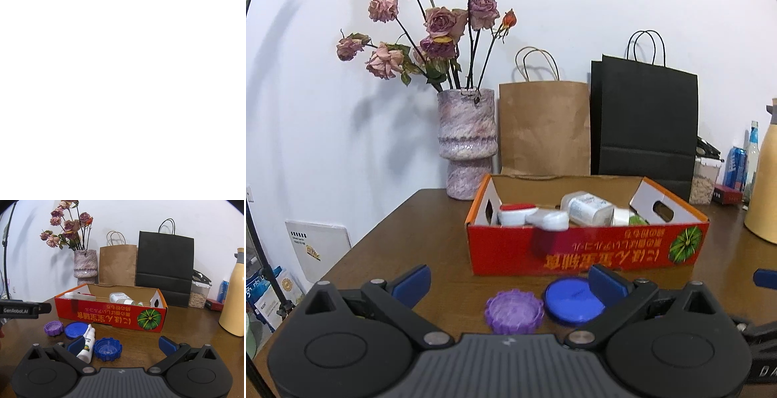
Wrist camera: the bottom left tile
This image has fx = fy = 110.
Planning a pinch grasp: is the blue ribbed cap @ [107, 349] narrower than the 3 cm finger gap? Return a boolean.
false
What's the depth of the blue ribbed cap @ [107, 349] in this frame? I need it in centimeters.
Somewhere near 20.2 cm.
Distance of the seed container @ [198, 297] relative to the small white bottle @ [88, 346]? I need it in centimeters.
About 49.7 cm, straight-line.
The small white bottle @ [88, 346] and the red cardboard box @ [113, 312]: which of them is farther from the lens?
The red cardboard box is deeper.
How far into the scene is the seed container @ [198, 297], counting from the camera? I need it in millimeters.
Somewhere near 439 mm.
